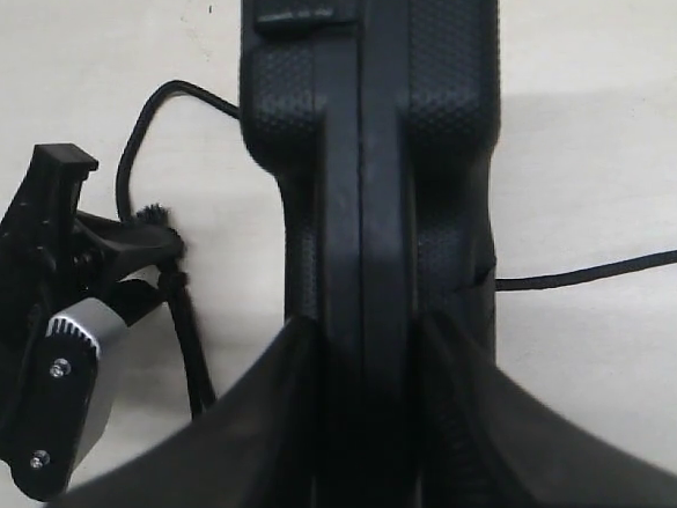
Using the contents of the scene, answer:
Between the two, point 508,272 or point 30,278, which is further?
point 508,272

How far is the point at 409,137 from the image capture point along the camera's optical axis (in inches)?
4.18

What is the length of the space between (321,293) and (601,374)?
247 millimetres

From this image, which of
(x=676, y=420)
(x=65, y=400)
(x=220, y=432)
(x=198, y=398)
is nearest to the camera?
(x=220, y=432)

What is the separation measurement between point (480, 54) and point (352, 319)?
5.5cm

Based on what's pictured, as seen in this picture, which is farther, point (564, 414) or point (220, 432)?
point (564, 414)

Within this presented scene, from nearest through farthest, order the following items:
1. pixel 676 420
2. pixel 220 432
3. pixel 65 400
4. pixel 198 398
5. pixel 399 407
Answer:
pixel 220 432 < pixel 399 407 < pixel 65 400 < pixel 676 420 < pixel 198 398

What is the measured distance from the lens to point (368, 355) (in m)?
0.105

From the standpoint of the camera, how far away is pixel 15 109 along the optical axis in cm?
40.3

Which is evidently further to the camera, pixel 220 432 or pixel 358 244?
pixel 358 244

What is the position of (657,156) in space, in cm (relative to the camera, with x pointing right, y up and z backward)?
(17.0, 5.2, -30.3)

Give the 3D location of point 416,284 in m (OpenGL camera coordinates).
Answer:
(0.014, -0.006, -0.106)

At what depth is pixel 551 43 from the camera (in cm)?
32.0

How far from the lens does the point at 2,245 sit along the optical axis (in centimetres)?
22.6

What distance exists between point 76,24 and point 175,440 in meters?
0.405

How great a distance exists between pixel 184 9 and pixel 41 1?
11.4cm

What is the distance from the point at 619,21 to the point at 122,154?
31.4 cm

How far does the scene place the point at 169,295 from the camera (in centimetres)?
35.6

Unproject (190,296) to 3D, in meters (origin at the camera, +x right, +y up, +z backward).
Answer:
(-0.093, -0.027, -0.362)

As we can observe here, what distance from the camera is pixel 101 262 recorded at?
24.7cm

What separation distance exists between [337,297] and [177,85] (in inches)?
12.15

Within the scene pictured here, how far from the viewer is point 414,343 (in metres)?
0.107

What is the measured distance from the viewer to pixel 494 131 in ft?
0.357
